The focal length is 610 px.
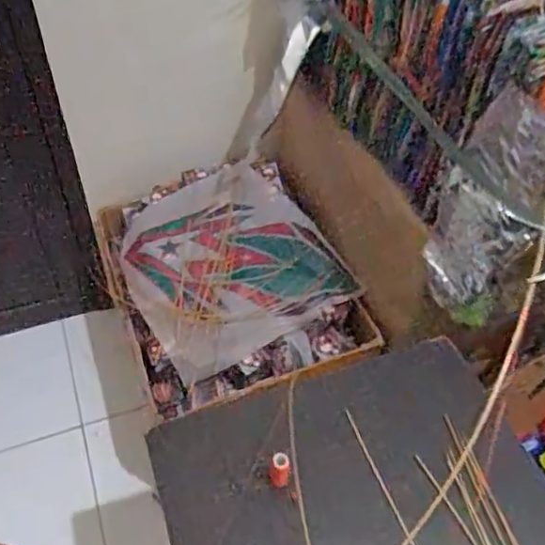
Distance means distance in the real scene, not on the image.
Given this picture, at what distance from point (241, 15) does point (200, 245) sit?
46.1 cm

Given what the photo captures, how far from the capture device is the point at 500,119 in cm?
73.0

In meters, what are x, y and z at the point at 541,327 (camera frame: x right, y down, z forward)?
(0.392, 0.077, 0.976)

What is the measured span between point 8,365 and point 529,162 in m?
1.381

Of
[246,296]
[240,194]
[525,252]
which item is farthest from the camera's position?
[240,194]

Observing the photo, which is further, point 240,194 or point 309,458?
point 240,194

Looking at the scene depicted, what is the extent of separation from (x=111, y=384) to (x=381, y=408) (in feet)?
3.323

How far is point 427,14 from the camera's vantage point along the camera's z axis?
2.633 feet

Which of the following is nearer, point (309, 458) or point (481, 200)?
point (309, 458)

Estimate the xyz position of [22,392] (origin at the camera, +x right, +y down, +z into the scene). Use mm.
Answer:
(-668, 319, 1577)

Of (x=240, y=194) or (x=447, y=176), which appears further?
(x=240, y=194)

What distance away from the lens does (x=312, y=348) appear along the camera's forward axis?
1.167m

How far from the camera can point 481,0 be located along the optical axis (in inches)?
27.66

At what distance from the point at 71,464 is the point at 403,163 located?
3.609ft

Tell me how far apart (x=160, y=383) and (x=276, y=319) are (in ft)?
0.825

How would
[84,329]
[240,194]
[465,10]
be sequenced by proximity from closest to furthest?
[465,10] → [240,194] → [84,329]

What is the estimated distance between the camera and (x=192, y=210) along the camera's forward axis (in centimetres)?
130.2

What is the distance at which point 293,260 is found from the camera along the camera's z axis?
1.197 metres

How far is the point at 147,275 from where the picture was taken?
1.211 metres

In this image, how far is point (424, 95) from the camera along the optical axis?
866 mm

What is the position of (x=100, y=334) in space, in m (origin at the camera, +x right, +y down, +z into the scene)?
(-0.477, 0.171, 1.645)

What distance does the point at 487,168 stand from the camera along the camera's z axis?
79.1 centimetres

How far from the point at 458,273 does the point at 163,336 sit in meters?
0.523
